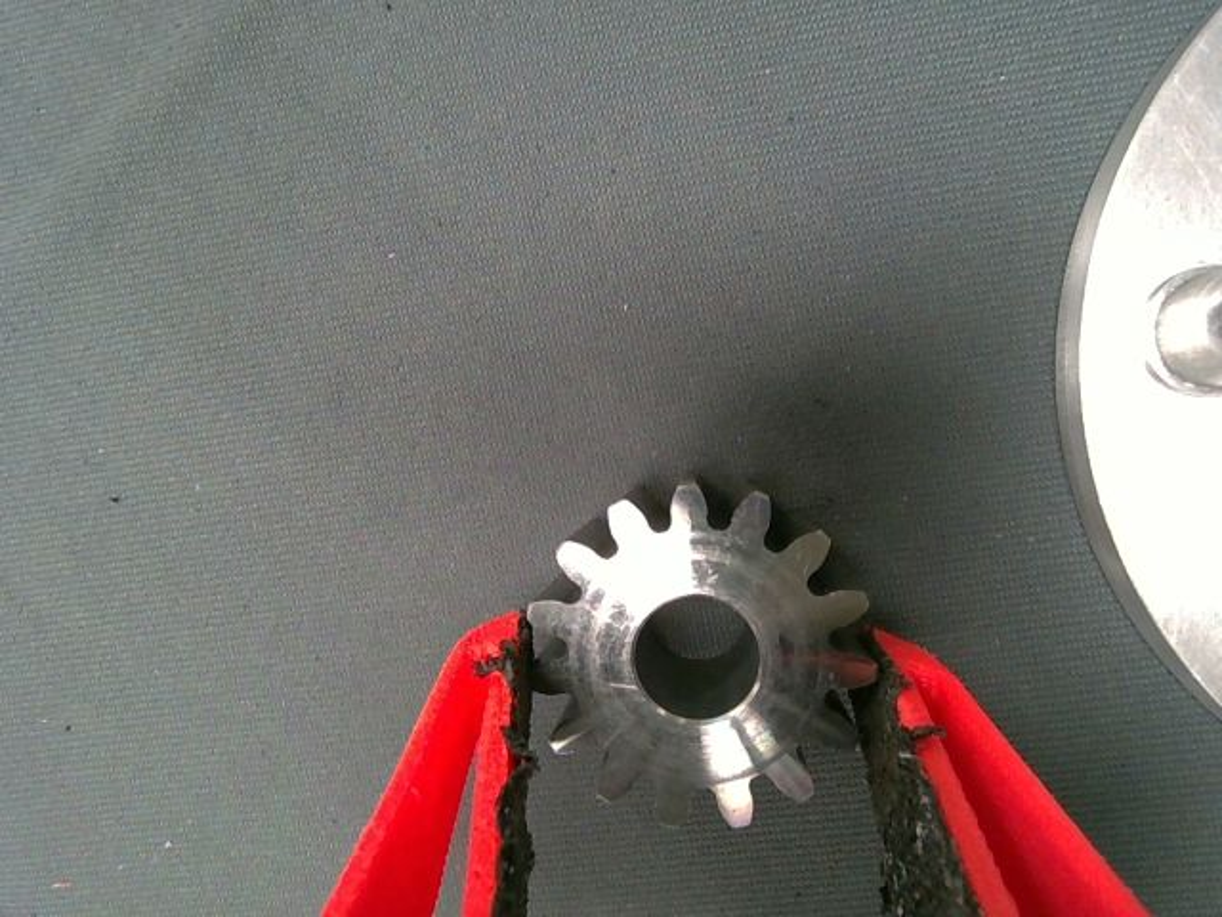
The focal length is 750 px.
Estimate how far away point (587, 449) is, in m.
0.112
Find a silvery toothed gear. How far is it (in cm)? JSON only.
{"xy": [697, 725], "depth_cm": 8.7}
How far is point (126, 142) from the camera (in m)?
0.117
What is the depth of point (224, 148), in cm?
11.5
